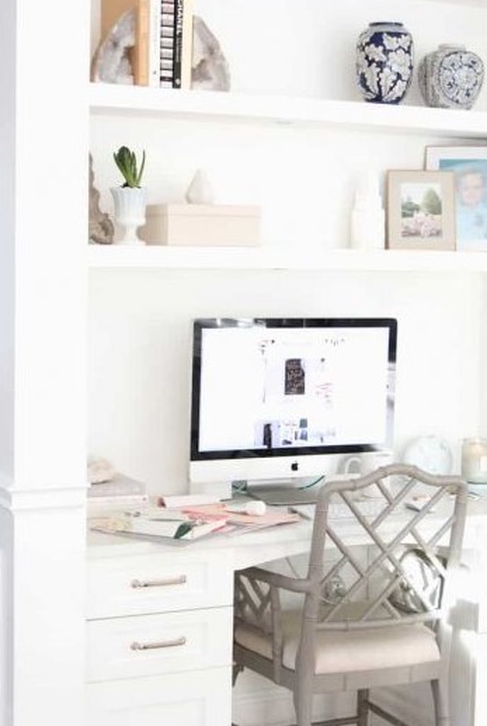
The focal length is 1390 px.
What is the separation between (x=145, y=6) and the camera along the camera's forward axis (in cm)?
342

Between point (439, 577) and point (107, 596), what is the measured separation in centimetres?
87

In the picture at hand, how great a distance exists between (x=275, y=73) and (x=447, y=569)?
4.75 ft

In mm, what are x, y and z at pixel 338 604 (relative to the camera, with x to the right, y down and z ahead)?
(227, 575, 3312)

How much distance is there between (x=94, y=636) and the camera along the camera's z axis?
10.3 ft

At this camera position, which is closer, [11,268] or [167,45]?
[11,268]

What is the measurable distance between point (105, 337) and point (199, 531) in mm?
682

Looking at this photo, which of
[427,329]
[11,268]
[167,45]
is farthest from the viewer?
[427,329]

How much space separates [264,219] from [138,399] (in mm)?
626

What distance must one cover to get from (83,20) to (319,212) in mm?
1244

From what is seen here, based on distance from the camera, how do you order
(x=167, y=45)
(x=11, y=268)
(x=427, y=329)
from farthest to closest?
(x=427, y=329), (x=167, y=45), (x=11, y=268)

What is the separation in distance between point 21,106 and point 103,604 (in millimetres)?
1132

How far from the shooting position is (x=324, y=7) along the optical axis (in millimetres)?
3957

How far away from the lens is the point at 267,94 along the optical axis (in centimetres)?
383

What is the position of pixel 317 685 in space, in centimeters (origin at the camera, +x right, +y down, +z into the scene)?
(18, 78, 335)

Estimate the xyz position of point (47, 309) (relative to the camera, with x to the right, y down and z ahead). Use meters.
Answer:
(-0.42, -0.11, 2.93)

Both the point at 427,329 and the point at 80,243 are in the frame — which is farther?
the point at 427,329

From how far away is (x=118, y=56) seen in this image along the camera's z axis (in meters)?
3.44

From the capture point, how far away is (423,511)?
3325 mm

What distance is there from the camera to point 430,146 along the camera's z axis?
411 centimetres

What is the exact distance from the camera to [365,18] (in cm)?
402

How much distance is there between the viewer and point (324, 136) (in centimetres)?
399

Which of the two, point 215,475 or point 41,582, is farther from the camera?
point 215,475
